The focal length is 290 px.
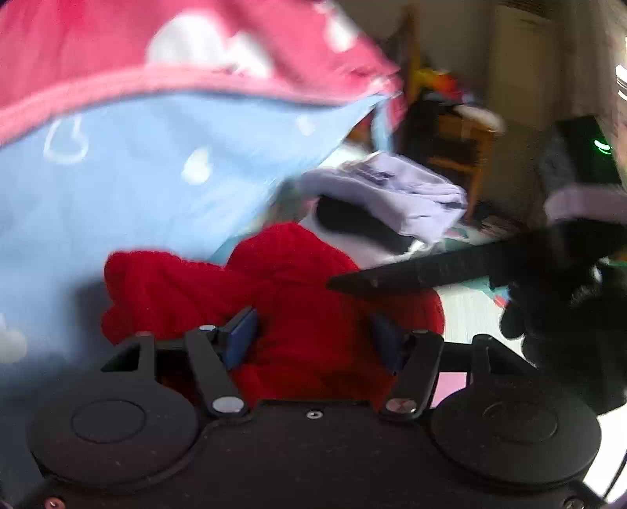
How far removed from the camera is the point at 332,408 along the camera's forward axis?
0.062 metres

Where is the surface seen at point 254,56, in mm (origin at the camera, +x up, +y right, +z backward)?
(207, -65, -256)

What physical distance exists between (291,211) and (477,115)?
3.321 ft

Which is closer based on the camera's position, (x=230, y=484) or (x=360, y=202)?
(x=230, y=484)

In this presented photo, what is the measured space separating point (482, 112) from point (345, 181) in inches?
40.70

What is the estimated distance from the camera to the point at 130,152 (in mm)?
189

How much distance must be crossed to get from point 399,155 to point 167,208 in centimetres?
105.9

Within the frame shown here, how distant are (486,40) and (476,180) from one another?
1.107m

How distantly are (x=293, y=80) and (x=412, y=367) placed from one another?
36.0 cm

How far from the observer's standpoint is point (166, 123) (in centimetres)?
20.9

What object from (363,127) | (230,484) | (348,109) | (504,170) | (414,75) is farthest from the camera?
(504,170)

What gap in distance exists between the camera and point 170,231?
0.829 ft

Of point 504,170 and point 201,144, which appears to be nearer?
point 201,144

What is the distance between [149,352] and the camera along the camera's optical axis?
0.258 ft

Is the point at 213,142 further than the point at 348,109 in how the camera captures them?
No

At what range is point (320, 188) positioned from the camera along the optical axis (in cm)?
35.2

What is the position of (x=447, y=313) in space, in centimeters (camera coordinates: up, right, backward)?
(-9.6, 20.5, -41.5)

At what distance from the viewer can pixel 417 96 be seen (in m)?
1.044

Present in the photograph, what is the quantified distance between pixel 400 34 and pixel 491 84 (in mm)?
640

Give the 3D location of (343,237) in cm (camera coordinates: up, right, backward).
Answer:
(1.6, 3.1, -33.1)

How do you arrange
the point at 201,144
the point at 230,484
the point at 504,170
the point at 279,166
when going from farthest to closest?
the point at 504,170, the point at 279,166, the point at 201,144, the point at 230,484

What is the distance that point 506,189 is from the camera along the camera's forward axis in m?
1.297

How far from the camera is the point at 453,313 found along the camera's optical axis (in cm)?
41.5
